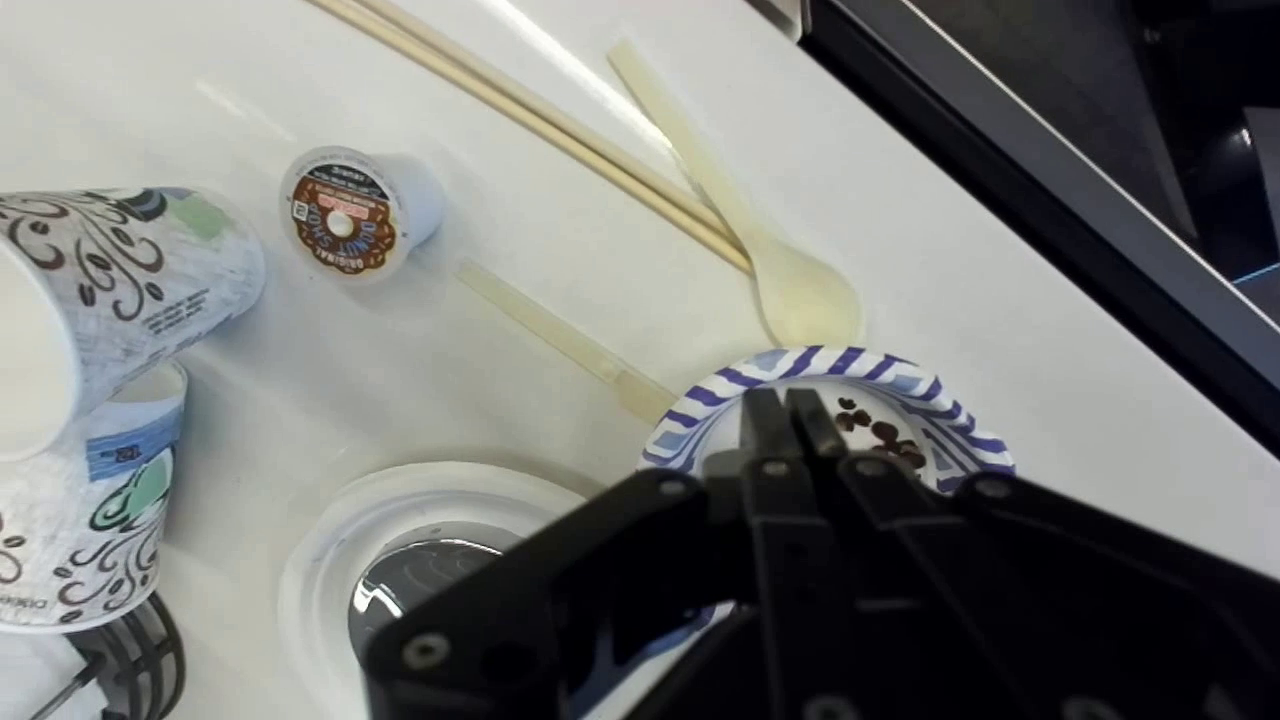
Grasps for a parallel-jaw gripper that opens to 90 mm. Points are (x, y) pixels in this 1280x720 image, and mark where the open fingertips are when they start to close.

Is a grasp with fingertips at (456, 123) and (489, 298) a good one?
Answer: No

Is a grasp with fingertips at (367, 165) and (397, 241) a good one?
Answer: No

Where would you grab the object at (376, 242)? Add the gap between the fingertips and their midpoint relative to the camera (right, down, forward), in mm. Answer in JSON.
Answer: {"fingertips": [[342, 112], [419, 289]], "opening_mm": 71, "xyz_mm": [-102, -62, 285]}

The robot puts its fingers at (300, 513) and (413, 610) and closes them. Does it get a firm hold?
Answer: Yes

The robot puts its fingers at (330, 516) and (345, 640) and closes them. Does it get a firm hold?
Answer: No

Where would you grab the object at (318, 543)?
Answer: [[315, 480], [432, 606]]

